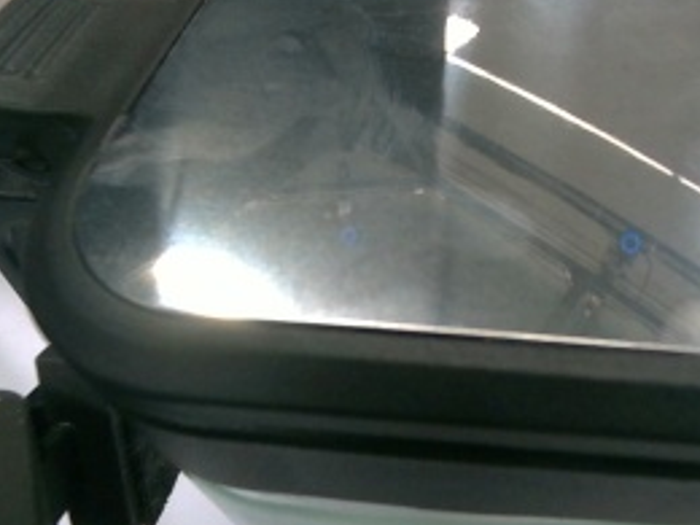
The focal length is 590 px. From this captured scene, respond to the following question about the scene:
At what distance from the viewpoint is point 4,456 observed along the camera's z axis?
0.068 meters

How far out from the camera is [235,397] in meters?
0.065

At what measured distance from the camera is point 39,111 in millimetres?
86

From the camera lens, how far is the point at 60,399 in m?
0.077

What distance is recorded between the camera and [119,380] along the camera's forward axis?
0.218 feet

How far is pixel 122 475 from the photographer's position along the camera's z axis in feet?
0.257

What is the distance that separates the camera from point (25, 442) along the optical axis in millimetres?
70

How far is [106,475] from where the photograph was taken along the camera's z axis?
0.257 ft

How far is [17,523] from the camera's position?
60 millimetres
